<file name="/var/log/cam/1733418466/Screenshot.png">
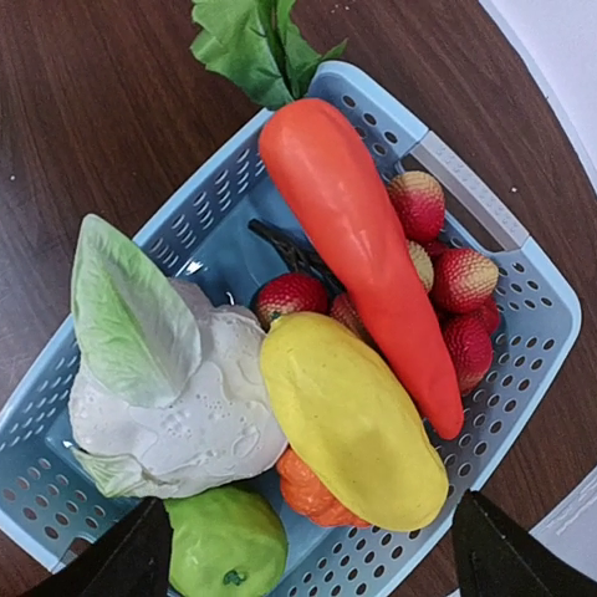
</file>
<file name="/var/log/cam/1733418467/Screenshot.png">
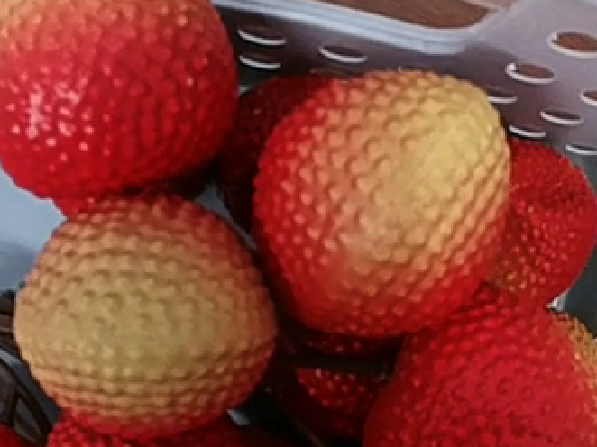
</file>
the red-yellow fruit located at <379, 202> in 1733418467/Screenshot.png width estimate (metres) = 0.032
